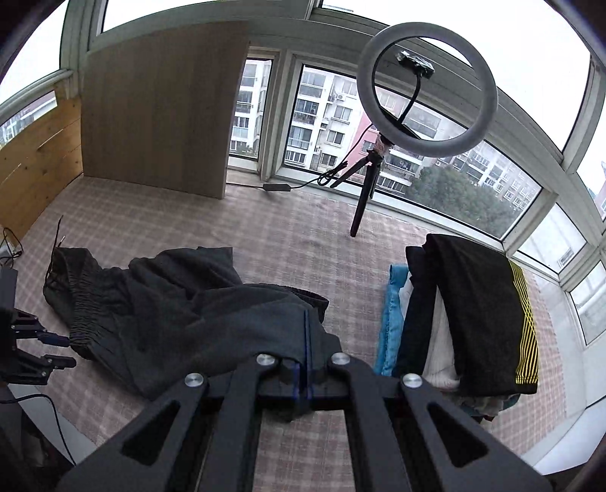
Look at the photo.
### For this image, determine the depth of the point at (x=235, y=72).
Roughly 0.333 meters.

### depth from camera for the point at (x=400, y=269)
Roughly 0.385 meters.

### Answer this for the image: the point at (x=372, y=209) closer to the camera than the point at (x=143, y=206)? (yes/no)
No.

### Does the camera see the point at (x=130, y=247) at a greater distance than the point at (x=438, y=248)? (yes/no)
Yes.

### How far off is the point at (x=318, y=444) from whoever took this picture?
Roughly 0.236 meters.

